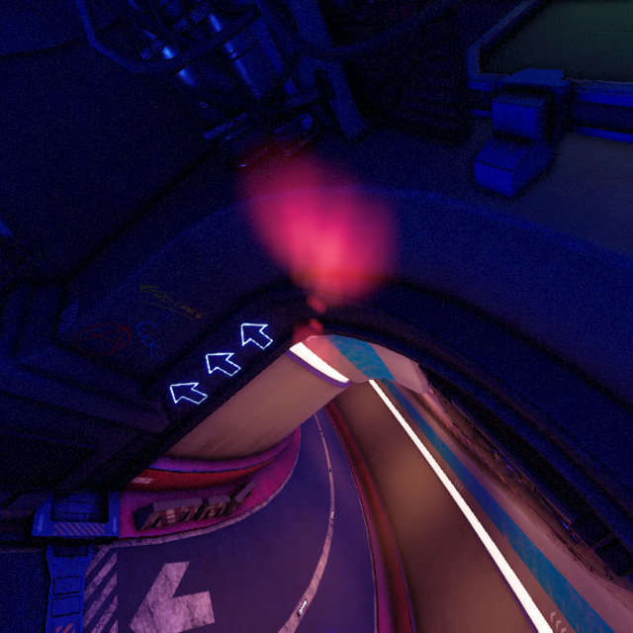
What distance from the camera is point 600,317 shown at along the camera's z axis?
3316 millimetres

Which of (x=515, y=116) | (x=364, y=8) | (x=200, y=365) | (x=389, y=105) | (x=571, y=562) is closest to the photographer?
(x=515, y=116)

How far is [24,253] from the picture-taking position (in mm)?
8508

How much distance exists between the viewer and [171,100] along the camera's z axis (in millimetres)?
8055

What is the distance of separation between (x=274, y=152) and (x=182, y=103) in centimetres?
342

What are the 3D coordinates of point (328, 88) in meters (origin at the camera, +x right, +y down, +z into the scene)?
(0.19, -3.53, 4.91)

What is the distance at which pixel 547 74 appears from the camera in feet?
9.45

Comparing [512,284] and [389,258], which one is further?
[389,258]

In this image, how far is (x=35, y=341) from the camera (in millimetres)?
7242

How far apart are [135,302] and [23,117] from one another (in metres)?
4.68

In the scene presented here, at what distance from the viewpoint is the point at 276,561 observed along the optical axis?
15.8 meters

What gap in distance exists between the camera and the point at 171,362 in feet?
29.9

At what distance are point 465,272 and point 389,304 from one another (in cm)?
195

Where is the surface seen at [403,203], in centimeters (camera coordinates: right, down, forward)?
(124, -162, 453)

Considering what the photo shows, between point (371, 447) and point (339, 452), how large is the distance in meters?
4.99

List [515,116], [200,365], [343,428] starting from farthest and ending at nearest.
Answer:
[343,428], [200,365], [515,116]

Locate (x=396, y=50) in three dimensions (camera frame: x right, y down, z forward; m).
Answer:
(1.68, -5.61, 6.69)

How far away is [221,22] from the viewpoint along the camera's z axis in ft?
15.5

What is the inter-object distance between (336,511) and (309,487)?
359 cm

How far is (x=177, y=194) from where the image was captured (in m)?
8.50

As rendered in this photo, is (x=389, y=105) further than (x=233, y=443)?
No

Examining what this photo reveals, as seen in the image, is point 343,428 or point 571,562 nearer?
point 571,562

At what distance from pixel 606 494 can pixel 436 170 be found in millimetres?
5897
